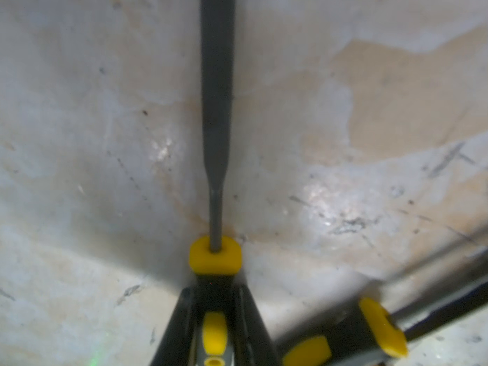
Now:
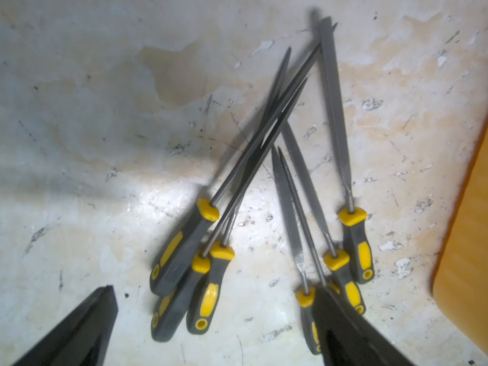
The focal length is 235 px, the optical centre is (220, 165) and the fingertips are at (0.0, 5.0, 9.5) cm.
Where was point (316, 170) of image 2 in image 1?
out of view
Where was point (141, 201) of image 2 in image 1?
[271, 281]
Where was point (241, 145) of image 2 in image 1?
[483, 236]
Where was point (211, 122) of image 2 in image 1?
[437, 192]
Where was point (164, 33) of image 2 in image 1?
[408, 11]
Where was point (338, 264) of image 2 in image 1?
out of view
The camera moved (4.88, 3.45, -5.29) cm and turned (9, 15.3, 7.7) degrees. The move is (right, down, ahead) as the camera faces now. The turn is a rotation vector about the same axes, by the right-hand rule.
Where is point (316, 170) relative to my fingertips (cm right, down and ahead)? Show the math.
Match in image 1: out of view, so can't triangulate
Depth ~ 15.6 cm
Right of the camera = (x - centre x) * depth / focal length = (316 - 220) * 15.6 / 235 = 6.4 cm
Down from the camera = (y - centre y) * depth / focal length = (170 - 165) * 15.6 / 235 = 0.3 cm
Offset = (right, down, depth) - fingertips = (6.4, 0.3, 15.6) - (0.0, 5.0, 9.5) = (6.4, -4.7, 6.1) cm
Would the fingertips close on that exact spot? no
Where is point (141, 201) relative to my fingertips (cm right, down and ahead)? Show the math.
Match in image 1: (271, 281)
Lens distortion: small
With the camera's turn undone = (271, 281) rotated by (-9, -15.3, -7.7) degrees = (228, 322)
Disparity in y = 322 - 201 = 121 px
Pixels from centre = 322 - 165 = 157 px
Depth = (focal length * move down - pixels from centre * move ahead) / disparity = (235 * 3.45 - 157 * (-5.29)) / 121 = (810.75 - (-830.53)) / 121 = 1641.28 / 121 = 13.6 cm
Right of the camera ~ -4.5 cm
Down from the camera ~ 1.9 cm
Offset = (right, down, depth) - fingertips = (-4.5, 1.9, 13.6) - (0.0, 5.0, 9.5) = (-4.5, -3.1, 4.1) cm
Would the fingertips close on that exact spot? no
